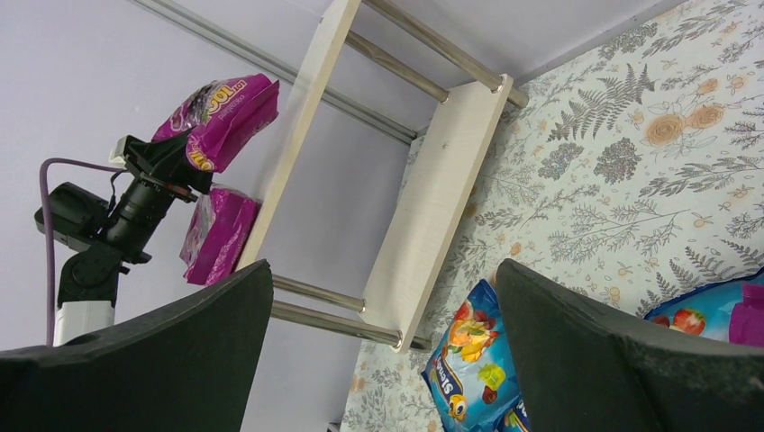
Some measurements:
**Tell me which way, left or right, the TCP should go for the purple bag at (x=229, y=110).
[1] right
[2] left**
[2]

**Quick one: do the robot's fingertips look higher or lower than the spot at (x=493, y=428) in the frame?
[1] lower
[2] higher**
[2]

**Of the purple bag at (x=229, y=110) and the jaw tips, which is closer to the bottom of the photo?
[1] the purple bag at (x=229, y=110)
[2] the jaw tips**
[2]

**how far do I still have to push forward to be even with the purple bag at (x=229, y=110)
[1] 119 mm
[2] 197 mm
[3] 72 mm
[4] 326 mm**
[4]

